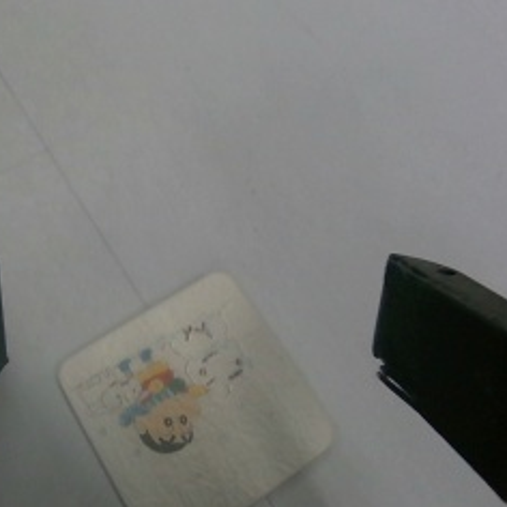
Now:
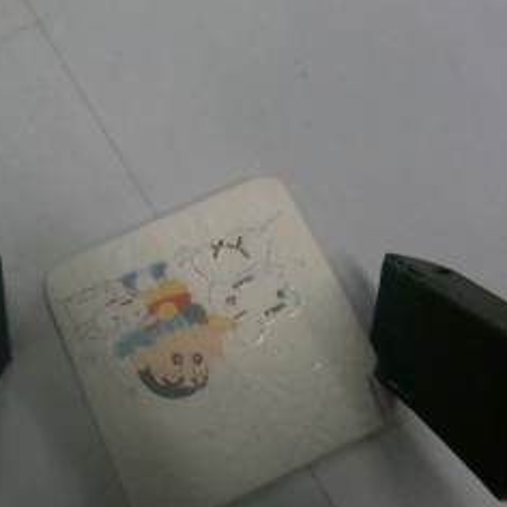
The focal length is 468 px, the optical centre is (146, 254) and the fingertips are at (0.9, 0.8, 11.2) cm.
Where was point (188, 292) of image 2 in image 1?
[170, 369]
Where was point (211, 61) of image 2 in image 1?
[183, 180]
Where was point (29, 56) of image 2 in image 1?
[40, 177]
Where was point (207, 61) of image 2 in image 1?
[179, 180]
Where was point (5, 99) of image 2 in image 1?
[22, 212]
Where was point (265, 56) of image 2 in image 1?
[223, 177]
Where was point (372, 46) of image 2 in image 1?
[303, 167]
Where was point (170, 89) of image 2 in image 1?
[151, 203]
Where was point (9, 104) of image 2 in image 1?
[26, 216]
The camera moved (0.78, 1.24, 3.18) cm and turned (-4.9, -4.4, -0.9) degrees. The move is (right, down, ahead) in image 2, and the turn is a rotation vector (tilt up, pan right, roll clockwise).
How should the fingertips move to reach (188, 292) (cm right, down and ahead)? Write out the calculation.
Same point in image 1: (170, 369)
Lens distortion: small
With the camera's turn undone = (170, 369) rotated by (4.9, 4.4, 0.9) degrees = (204, 329)
Shift in y = 329 - 292 = 37 px
Pixels from centre = 329 - 254 = 75 px
Depth = (focal length × move down - pixels from centre × move ahead) / shift = (468 × 1.24 - 75 × 3.18) / 37 = (580.32 - 238.5) / 37 = 341.82 / 37 = 9.2 cm
Right of the camera = (x - centre x) × depth / focal length = (188 - 146) × 9.2 / 468 = 0.8 cm
Down from the camera = (y - centre y) × depth / focal length = (292 - 254) × 9.2 / 468 = 0.7 cm
Offset = (right, down, depth) - fingertips = (0.8, 0.7, 9.2) - (0.9, 0.8, 11.2) = (-0.1, -0.1, -2.0) cm
Between the fingers? yes
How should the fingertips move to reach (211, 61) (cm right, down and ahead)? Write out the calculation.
Same point in image 1: (183, 180)
Lens distortion: small
With the camera's turn undone = (183, 180) rotated by (4.9, 4.4, 0.9) degrees = (222, 138)
Shift in y = 138 - 61 = 77 px
Pixels from centre = 138 - 254 = -116 px
Depth = (focal length × move down - pixels from centre × move ahead) / shift = (468 × 1.24 - (-116) × 3.18) / 77 = (580.32 - (-368.88)) / 77 = 949.2 / 77 = 12.3 cm
Right of the camera = (x - centre x) × depth / focal length = (211 - 146) × 12.3 / 468 = 1.7 cm
Down from the camera = (y - centre y) × depth / focal length = (61 - 254) × 12.3 / 468 = -5.1 cm
Offset = (right, down, depth) - fingertips = (1.7, -5.1, 12.3) - (0.9, 0.8, 11.2) = (0.8, -5.9, 1.1) cm
Between the fingers? no
